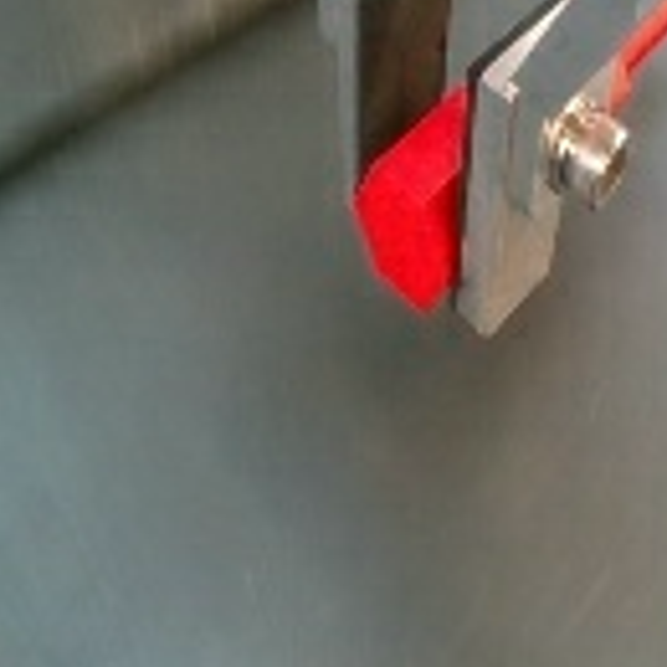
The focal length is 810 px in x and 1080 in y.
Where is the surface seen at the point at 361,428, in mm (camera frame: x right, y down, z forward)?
(6, 14, 156)

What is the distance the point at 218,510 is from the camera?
149 mm

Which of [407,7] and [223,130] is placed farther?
[223,130]

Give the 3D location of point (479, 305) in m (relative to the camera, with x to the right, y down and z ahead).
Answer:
(0.026, -0.004, 0.144)

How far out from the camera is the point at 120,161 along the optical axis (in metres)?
0.198

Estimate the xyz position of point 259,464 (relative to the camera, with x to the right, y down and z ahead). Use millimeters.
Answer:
(-14, 19, 153)

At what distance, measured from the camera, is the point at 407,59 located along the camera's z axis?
149mm

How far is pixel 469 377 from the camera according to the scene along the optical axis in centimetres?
16.0

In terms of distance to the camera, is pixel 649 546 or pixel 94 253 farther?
pixel 94 253

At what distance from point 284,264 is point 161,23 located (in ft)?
0.202

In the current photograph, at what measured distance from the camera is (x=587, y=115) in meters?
0.120

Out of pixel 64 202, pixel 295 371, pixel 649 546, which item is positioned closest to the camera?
pixel 649 546

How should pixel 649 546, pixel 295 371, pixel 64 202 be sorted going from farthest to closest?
pixel 64 202 > pixel 295 371 > pixel 649 546

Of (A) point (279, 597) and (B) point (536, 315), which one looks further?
(B) point (536, 315)

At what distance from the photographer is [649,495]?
0.144 meters

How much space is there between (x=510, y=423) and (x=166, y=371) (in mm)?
69

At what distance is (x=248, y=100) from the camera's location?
20.6 cm

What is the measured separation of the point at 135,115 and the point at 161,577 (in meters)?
0.099

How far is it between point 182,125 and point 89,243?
0.112ft

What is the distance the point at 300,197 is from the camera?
0.188 metres

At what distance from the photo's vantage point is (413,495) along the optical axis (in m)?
0.148

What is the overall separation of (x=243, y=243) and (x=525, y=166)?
76 millimetres

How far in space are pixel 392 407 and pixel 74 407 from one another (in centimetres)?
6.3
